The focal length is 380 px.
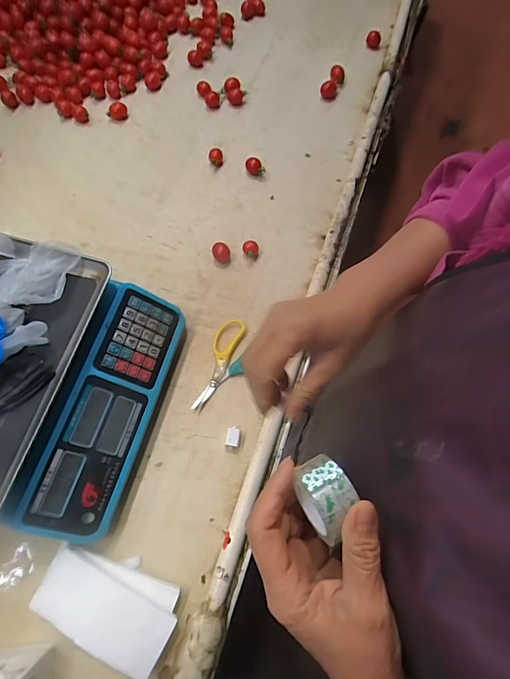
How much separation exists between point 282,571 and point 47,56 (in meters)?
1.041

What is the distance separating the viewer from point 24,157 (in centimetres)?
73.1

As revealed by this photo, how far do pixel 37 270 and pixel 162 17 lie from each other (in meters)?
0.729

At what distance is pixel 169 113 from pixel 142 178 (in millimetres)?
175

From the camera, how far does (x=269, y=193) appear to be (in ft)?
2.332

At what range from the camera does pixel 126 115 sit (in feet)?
2.527

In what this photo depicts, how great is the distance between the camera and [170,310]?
0.563 m

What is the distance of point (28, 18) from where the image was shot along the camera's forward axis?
819mm

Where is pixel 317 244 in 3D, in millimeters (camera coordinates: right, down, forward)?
(112, -170, 678)

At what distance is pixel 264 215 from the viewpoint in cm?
69.0

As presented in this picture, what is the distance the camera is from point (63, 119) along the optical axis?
758mm

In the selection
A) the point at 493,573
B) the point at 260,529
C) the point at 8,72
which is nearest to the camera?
the point at 493,573

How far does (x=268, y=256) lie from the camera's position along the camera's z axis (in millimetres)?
660

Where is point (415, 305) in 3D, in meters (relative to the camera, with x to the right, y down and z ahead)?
(0.123, -0.026, 0.289)

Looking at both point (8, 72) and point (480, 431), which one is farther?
point (8, 72)

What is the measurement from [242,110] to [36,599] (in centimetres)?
88.3

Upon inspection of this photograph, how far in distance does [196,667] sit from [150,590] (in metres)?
0.096

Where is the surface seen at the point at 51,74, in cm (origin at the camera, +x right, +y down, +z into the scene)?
(-41.3, -53.8, 77.5)

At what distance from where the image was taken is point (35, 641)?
0.457 m

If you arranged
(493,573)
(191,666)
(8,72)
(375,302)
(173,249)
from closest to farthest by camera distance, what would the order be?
1. (493,573)
2. (375,302)
3. (191,666)
4. (173,249)
5. (8,72)

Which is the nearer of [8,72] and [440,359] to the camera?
[440,359]

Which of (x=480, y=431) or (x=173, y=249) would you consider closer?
(x=480, y=431)

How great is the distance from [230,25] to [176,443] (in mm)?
914
